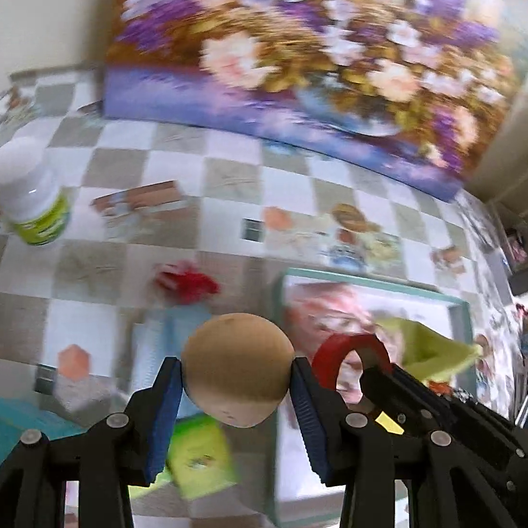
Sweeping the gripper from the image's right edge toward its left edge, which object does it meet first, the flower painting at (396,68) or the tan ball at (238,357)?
the flower painting
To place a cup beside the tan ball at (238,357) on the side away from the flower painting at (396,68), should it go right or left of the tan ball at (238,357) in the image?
left
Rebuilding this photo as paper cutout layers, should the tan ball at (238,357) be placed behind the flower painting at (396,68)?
no
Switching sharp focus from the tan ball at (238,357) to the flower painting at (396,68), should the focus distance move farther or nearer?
farther
